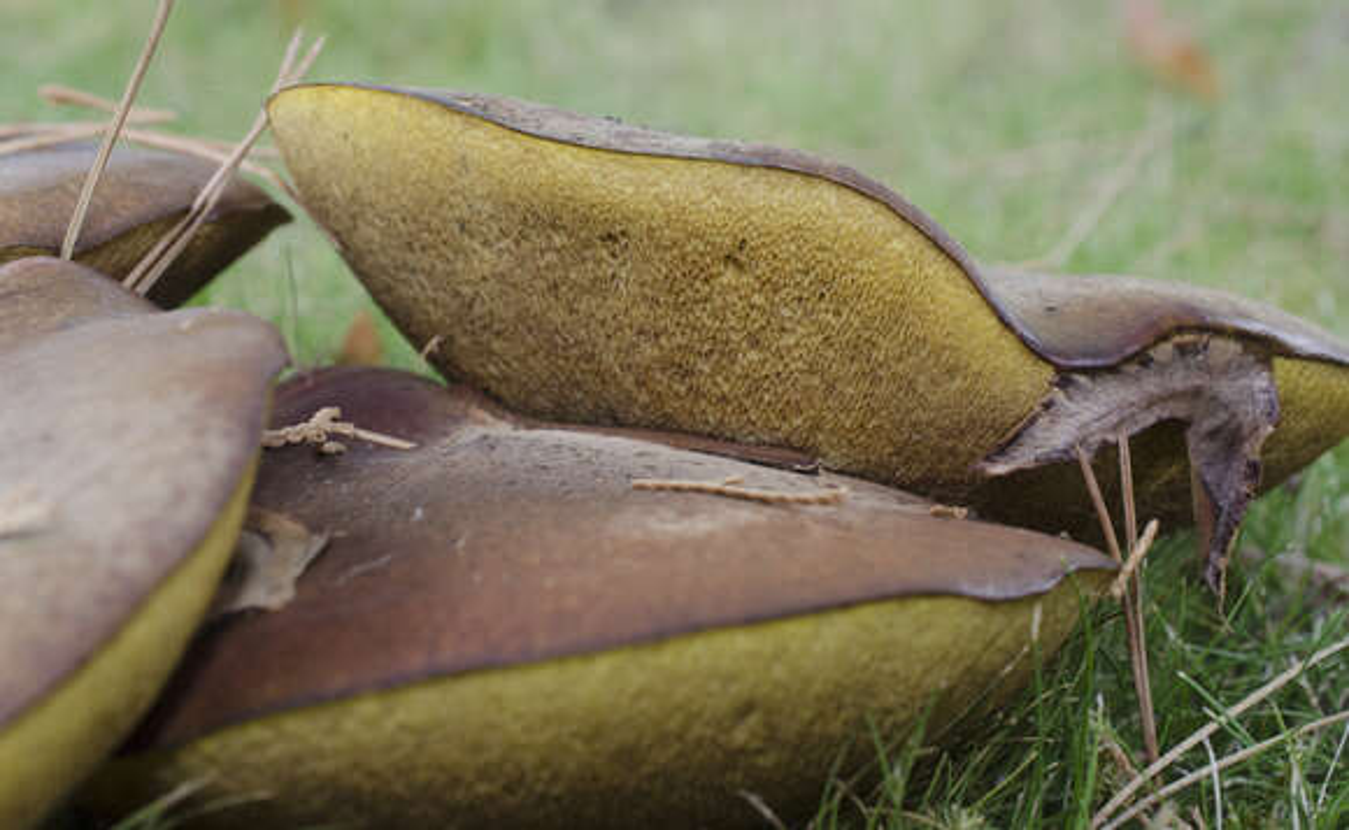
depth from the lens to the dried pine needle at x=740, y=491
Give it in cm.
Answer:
About 19.1 cm.
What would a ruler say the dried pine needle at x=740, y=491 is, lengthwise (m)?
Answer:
It comes to about 0.022 m.
